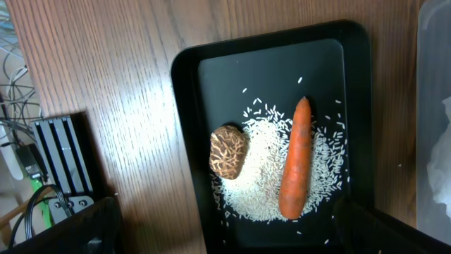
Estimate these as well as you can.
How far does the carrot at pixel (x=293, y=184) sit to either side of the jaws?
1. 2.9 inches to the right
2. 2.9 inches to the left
1. 2.9 inches to the right

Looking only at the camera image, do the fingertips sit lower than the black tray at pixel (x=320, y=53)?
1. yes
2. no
1. yes

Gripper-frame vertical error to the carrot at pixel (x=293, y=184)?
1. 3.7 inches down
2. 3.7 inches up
1. 3.7 inches down

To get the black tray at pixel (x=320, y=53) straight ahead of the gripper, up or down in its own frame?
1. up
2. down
1. up

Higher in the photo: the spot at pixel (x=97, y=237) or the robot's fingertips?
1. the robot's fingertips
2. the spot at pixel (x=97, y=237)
1. the robot's fingertips

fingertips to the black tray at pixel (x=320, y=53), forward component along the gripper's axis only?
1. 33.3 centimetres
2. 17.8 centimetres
2. 17.8 centimetres

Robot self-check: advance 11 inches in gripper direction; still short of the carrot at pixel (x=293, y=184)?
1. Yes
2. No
2. No

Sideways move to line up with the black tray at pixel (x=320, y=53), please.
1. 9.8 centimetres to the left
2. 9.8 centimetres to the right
2. 9.8 centimetres to the right

